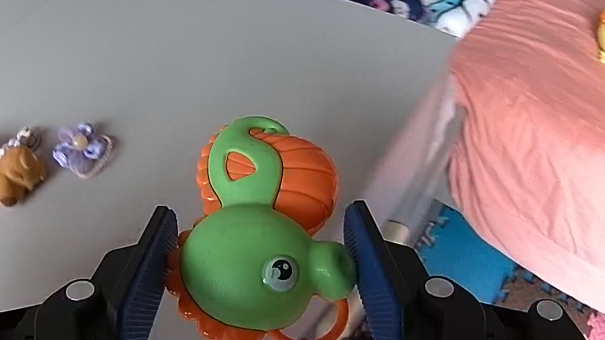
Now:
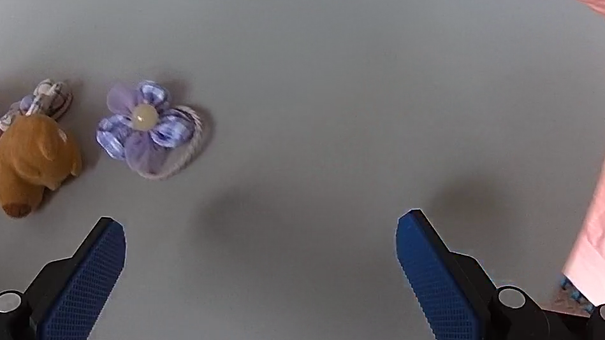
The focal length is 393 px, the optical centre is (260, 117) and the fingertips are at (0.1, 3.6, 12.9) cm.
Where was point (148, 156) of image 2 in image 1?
[82, 164]
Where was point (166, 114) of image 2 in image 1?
[92, 140]
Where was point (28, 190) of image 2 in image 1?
[15, 188]
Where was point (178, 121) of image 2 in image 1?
[99, 143]
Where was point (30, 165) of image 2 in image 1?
[16, 172]
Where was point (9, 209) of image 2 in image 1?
[4, 201]
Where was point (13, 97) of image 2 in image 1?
[3, 139]
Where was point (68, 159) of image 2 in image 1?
[38, 169]
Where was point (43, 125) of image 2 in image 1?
[22, 150]
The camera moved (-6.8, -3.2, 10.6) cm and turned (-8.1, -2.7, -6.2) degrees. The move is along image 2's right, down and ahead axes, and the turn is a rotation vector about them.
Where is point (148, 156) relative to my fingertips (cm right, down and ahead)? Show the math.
In image 1: (82, 164)
Lens distortion: large, but it has little effect on this depth
Without the rotation = (82, 164) rotated by (8.1, 2.7, 6.2) degrees = (103, 90)
Shift in y = 90 - 156 = -66 px
Pixels from centre = 90 - 117 = -27 px
Depth = (focal length * move down - pixels from centre * move ahead) / shift = (393 * (-3.2) - (-27) * 10.6) / (-66) = (-1257.6 - (-286.2)) / (-66) = -971.4 / (-66) = 14.7 cm
Right of the camera ~ -4.4 cm
Down from the camera ~ 1.5 cm
Offset = (right, down, depth) - fingertips = (-4.4, 1.5, 14.7) - (0.1, 3.6, 12.9) = (-4.5, -2.1, 1.8) cm
If I closed now, would that point be between the fingertips? no
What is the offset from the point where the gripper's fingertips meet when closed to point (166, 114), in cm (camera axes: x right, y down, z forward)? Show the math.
In image 1: (92, 140)
Lens distortion: too large to triangulate
Depth by eye ~ 16.6 cm
Right of the camera = (x - centre x) * depth / focal length = (166 - 260) * 16.6 / 393 = -4.0 cm
Down from the camera = (y - centre y) * depth / focal length = (114 - 117) * 16.6 / 393 = -0.1 cm
Offset = (right, down, depth) - fingertips = (-4.0, -0.1, 16.6) - (0.1, 3.6, 12.9) = (-4.1, -3.7, 3.7) cm
If I closed now, would that point be between the fingertips? no
